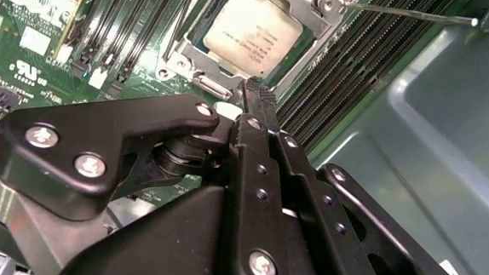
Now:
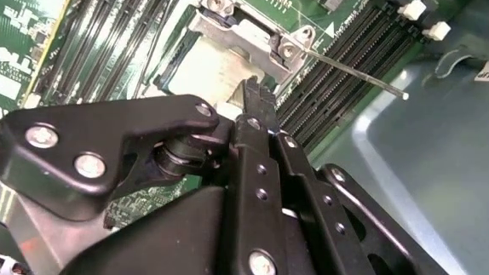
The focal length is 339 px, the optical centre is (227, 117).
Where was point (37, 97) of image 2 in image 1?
[69, 49]
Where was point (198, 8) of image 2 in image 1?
out of view
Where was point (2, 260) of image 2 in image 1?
hidden
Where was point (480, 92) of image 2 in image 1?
out of view
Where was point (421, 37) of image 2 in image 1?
out of view
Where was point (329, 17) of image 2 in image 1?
out of view
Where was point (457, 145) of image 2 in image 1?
out of view
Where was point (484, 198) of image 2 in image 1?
out of view
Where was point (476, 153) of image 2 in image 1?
out of view
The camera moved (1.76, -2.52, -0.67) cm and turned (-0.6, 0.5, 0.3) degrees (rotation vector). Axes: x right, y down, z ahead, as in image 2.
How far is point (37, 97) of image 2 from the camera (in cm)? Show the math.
In image 1: (69, 49)
Lens distortion: small
With the camera's turn undone = (69, 49) rotated by (0.6, -0.5, -0.3) degrees = (65, 46)
Parallax in y = 46 - 97 = -51 px
Pixels from centre = 46 - 117 = -71 px
Depth = (focal length * move down - pixels from centre * move ahead) / parallax = (339 * (-2.52) - (-71) * (-0.67)) / (-51) = (-854.28 - 47.57) / (-51) = -901.85 / (-51) = 17.7 cm
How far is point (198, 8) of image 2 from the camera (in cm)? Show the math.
In image 1: out of view, so can't triangulate
Depth by eye ≈ 16.9 cm
